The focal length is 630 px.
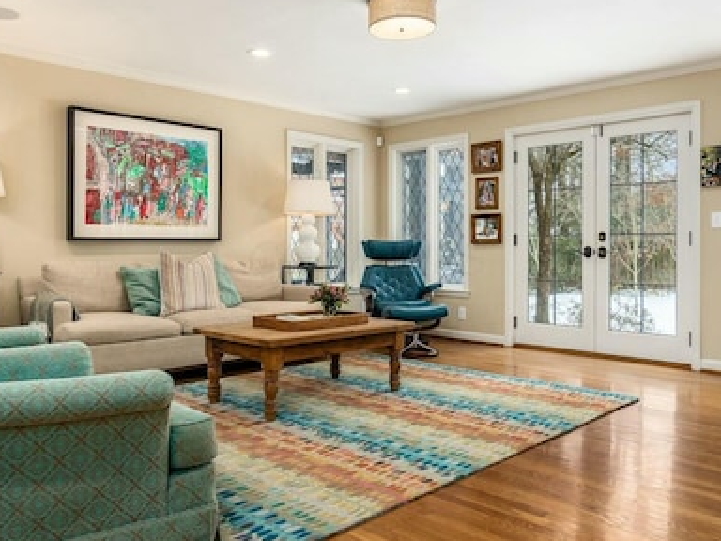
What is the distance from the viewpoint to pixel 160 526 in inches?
72.3

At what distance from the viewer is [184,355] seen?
4.44 m

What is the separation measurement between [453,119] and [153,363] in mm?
3918

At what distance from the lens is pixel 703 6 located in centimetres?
367

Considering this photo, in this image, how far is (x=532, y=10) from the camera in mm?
3723

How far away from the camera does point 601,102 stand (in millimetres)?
5429

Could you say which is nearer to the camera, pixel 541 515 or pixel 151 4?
pixel 541 515

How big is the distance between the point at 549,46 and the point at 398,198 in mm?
2885

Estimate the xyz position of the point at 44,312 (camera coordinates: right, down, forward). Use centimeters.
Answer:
(-205, 27, 410)

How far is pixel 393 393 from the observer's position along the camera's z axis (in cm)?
408

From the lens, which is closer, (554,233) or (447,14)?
(447,14)

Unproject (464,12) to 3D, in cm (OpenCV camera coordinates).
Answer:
(63, -156, 376)

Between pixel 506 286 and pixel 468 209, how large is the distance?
35.0 inches

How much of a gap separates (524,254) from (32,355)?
15.2 ft

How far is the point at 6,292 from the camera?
4469mm

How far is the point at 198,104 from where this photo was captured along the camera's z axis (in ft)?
18.0

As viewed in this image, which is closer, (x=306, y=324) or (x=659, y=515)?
(x=659, y=515)

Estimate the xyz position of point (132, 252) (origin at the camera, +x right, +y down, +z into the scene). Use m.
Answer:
(-1.85, -0.15, 5.11)

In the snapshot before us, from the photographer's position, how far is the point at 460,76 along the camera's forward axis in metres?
5.21

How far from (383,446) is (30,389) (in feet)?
5.89

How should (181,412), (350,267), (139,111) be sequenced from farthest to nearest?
(350,267)
(139,111)
(181,412)

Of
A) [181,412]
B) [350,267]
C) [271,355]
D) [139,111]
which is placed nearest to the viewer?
[181,412]

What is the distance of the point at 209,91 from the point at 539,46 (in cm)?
285
